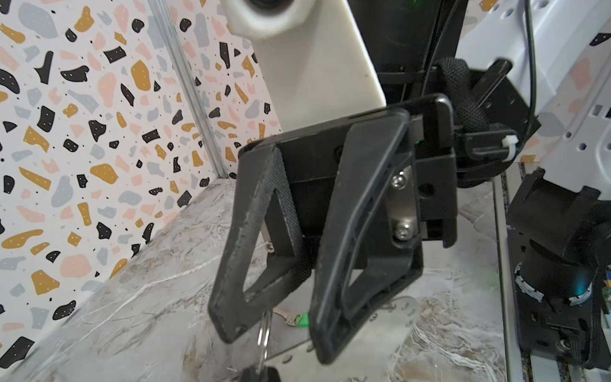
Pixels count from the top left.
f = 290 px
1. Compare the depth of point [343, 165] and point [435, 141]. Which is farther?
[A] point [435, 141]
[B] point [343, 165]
A
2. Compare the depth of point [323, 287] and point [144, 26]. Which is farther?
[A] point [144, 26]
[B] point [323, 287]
A
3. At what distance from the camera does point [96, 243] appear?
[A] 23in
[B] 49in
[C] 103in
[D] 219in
A
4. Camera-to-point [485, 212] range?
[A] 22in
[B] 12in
A
